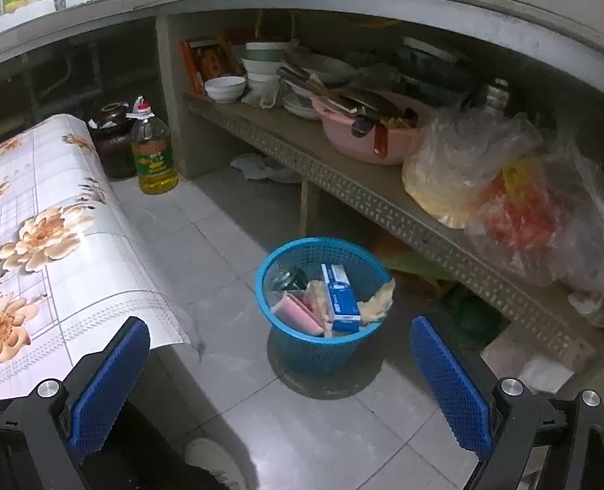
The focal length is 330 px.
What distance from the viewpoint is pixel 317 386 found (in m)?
0.64

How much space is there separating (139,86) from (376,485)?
1722 mm

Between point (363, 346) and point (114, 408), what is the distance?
27.06 inches

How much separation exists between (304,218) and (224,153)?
0.63 meters

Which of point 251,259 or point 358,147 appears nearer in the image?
point 358,147

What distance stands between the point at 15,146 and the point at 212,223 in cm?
66.2

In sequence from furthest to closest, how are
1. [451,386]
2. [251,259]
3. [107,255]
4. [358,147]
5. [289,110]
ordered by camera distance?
[251,259] > [289,110] > [358,147] > [107,255] > [451,386]

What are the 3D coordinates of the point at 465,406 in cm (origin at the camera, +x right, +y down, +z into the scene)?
(4.4, 4.3, 7.1)

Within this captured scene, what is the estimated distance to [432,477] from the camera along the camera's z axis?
47.2 centimetres

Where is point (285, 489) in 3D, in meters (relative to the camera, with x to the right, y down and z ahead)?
(-0.022, 0.447, 0.465)

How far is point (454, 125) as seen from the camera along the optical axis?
1.436 feet

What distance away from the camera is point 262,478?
1.580ft

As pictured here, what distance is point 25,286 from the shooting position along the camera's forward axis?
20.7cm

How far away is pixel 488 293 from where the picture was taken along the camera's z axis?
0.42 meters

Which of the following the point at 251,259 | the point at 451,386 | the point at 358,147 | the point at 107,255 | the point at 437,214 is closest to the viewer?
the point at 451,386

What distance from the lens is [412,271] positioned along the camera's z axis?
756 millimetres

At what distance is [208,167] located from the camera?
4.004 feet

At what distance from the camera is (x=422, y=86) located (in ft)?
2.15

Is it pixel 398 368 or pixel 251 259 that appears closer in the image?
pixel 398 368

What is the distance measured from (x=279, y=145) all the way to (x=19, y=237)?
547 millimetres

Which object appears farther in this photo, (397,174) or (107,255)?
(397,174)

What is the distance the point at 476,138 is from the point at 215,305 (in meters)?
0.69

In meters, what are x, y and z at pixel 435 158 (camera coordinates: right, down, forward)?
(0.200, -0.126, 0.442)
